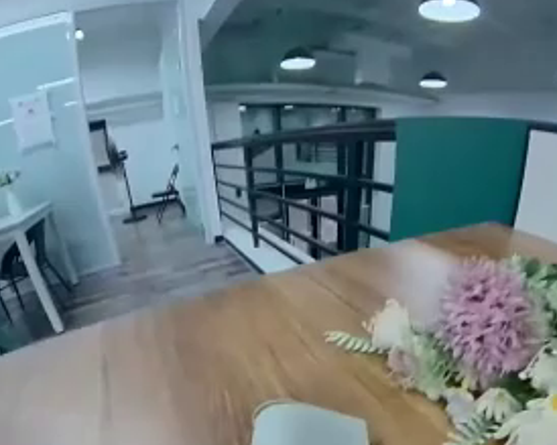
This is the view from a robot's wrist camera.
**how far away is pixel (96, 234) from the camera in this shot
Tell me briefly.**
About 2.71 metres from the camera.

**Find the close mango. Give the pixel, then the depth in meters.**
The camera can't see the close mango from here.

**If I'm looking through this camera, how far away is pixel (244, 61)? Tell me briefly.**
About 4.92 metres.

